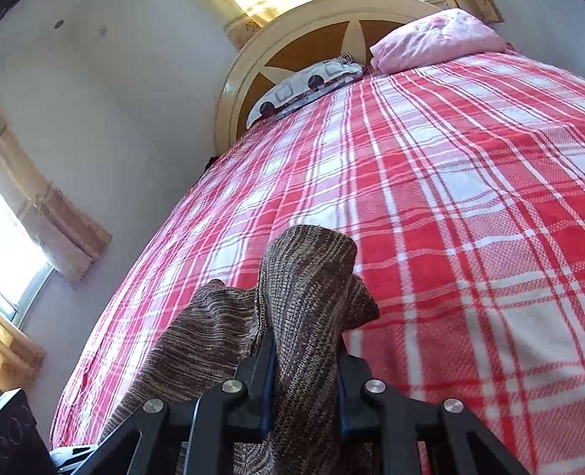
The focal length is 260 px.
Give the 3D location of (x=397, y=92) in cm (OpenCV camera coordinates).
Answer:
(26.6, -39.0, 56.8)

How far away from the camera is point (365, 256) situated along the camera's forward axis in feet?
0.71

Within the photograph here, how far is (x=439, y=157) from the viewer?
0.866 ft

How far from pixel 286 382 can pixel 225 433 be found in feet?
0.10

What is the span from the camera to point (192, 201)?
36.63 inches

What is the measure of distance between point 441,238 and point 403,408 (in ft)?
0.52

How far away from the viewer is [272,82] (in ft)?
4.63

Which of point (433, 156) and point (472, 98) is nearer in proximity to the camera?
point (433, 156)

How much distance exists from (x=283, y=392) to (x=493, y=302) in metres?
0.13

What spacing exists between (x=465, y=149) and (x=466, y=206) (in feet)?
0.36

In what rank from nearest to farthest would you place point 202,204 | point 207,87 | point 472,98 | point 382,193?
point 382,193 < point 472,98 < point 202,204 < point 207,87

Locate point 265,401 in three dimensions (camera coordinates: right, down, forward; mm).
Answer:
(-9, 53, 73)

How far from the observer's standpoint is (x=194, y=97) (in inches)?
63.70

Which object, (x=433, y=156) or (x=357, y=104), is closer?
(x=433, y=156)

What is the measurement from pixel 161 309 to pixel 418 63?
3.542ft

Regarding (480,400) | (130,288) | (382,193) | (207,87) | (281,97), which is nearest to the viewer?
(480,400)

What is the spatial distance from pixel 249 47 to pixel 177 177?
1252 mm

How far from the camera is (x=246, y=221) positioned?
16.91 inches

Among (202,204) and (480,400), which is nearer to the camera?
(480,400)

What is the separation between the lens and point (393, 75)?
0.79 m

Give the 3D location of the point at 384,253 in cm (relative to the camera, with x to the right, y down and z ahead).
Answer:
(7.6, 1.2, 20.7)

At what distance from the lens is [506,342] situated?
9.8cm

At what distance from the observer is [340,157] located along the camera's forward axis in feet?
1.37
